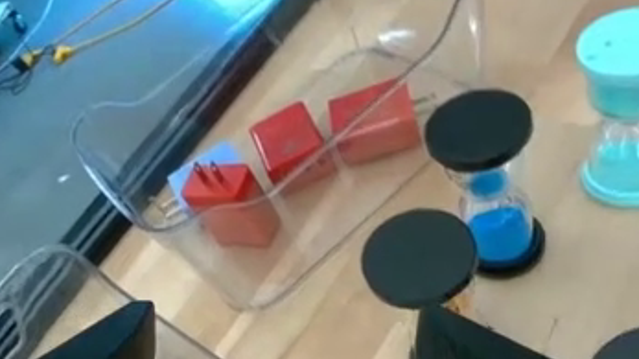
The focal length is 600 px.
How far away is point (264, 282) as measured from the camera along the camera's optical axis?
39.4cm

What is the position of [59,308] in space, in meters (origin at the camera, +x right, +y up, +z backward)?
(-0.188, -0.093, -0.406)

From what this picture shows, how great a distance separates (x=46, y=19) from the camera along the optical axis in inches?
123.55

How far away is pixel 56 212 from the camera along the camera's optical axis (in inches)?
76.62

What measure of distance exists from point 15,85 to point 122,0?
0.68 m

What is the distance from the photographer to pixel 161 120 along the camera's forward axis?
1.727ft

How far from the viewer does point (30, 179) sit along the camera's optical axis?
7.048ft

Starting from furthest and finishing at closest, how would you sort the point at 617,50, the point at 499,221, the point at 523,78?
the point at 523,78 → the point at 499,221 → the point at 617,50

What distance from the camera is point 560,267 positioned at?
13.27 inches

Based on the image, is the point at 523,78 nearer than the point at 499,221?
No

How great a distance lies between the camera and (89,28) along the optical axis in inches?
112.75

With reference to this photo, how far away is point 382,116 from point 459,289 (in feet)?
0.65

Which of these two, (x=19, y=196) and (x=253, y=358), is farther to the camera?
(x=19, y=196)

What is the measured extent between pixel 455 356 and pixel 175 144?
1.443 ft

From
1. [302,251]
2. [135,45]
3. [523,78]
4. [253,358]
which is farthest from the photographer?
[135,45]

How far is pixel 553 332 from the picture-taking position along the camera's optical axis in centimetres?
31.5

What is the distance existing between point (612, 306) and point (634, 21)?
0.14 m

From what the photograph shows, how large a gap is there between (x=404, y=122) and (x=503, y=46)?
0.368ft

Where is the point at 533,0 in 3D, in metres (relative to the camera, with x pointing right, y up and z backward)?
(0.159, 0.134, -0.492)

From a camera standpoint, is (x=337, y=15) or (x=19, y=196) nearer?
(x=337, y=15)

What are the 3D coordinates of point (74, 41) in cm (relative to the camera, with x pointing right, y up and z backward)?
(-119.8, 68.0, -282.7)

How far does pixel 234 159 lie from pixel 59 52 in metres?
2.69

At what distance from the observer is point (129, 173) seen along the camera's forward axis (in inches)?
19.09
